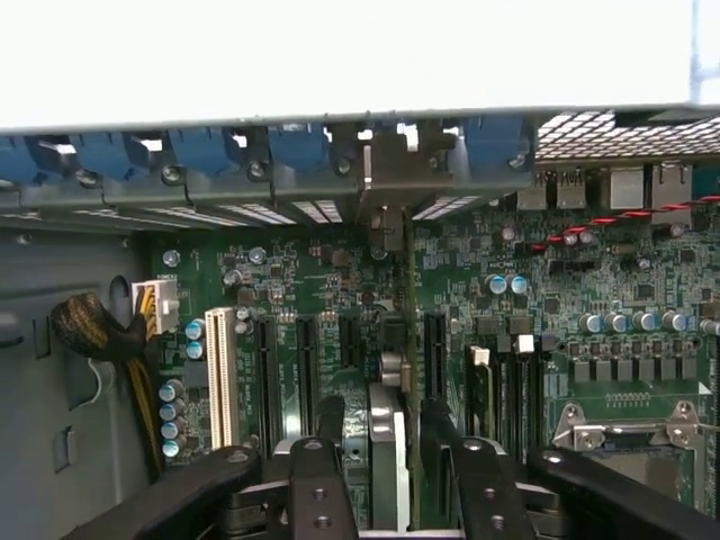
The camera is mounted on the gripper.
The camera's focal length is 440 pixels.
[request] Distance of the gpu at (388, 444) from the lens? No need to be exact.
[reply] It's about 6 inches away.
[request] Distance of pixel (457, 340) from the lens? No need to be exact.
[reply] It's about 8 inches away.
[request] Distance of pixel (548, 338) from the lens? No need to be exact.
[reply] It's about 8 inches away.
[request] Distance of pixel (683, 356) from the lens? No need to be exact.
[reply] It's about 8 inches away.
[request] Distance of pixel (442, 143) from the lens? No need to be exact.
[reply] It's about 4 inches away.
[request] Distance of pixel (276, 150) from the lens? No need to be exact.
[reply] It's about 4 inches away.
